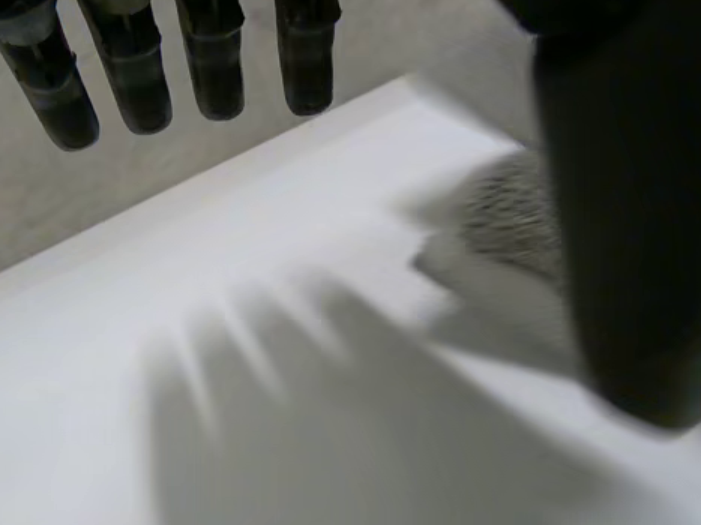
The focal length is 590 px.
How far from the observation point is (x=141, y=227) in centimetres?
48.5

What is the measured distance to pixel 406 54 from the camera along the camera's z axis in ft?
2.223

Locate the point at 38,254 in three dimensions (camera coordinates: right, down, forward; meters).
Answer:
(-0.305, -0.008, 0.561)

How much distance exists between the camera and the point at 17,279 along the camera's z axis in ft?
1.632

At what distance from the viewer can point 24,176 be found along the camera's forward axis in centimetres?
55.3

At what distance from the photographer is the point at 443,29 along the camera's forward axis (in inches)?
27.09

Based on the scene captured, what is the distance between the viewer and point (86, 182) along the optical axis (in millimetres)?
576

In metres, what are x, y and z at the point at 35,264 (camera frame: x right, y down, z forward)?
(-0.285, 0.002, 0.518)

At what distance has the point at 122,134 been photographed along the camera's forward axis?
1.900ft

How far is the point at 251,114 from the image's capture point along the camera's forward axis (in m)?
0.625

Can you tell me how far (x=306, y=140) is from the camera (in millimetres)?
546
